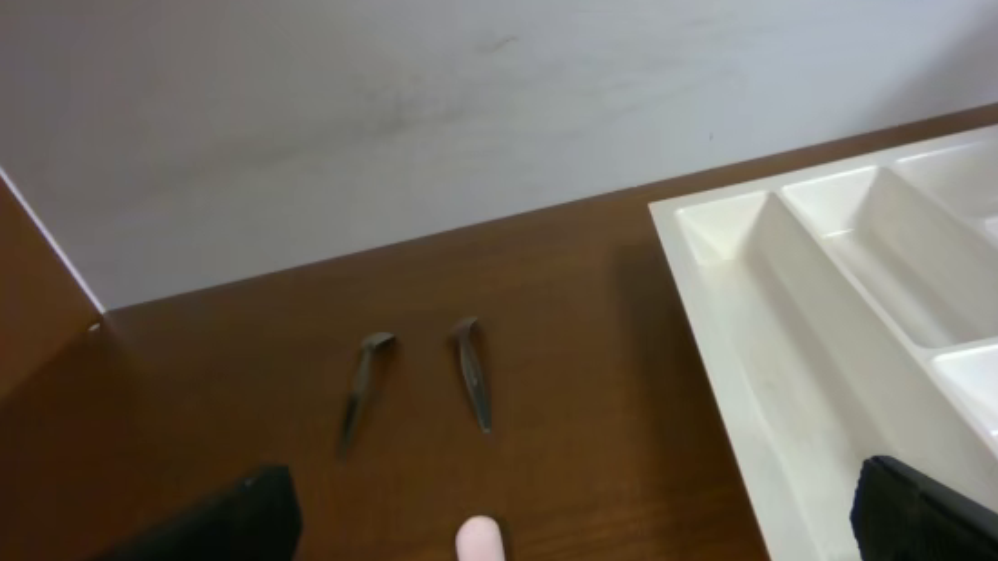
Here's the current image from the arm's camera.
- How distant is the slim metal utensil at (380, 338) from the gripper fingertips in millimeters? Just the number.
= 406
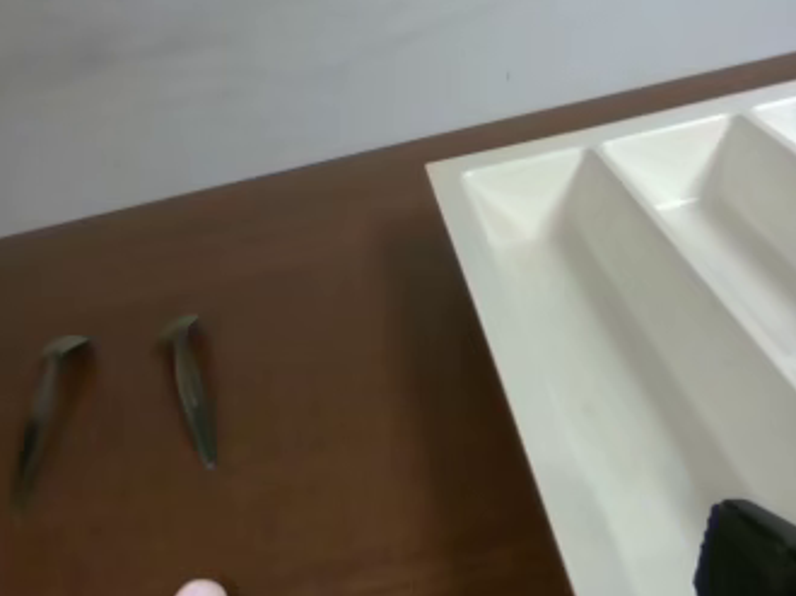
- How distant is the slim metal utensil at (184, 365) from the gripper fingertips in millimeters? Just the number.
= 342
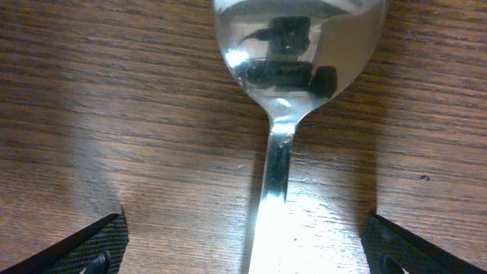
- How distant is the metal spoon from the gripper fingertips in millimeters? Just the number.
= 68
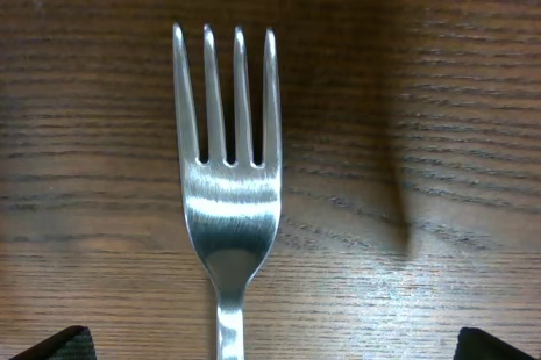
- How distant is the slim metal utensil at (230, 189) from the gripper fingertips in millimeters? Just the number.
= 41
